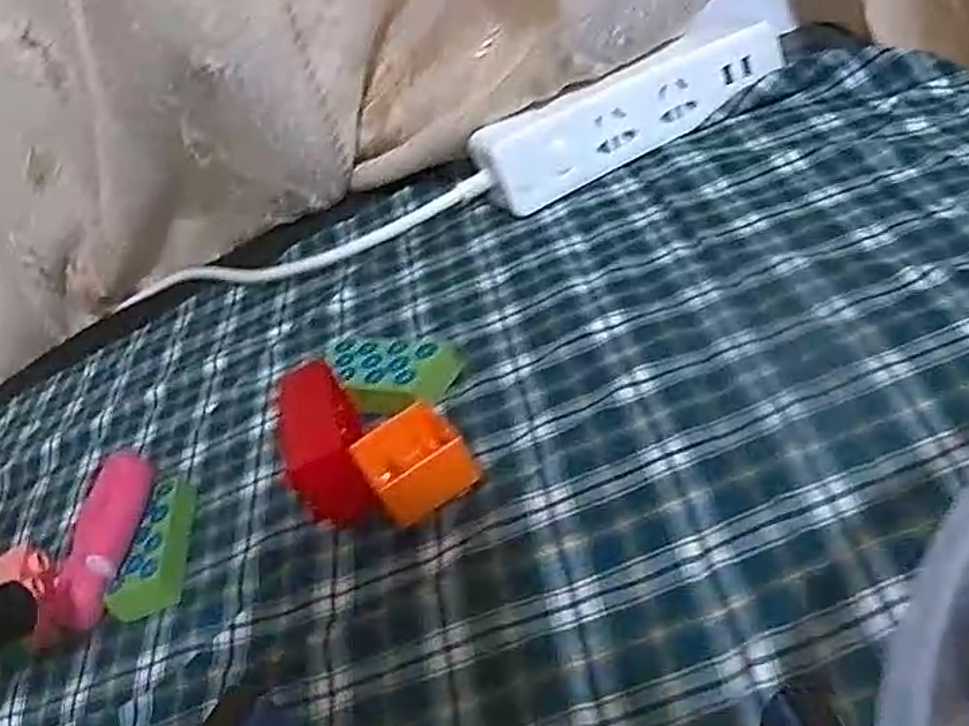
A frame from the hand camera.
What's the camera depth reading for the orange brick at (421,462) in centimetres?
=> It's about 26.2cm away.
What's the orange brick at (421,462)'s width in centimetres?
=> Looks like 3.2cm.
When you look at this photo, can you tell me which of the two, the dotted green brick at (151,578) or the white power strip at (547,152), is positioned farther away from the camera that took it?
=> Farther: the white power strip
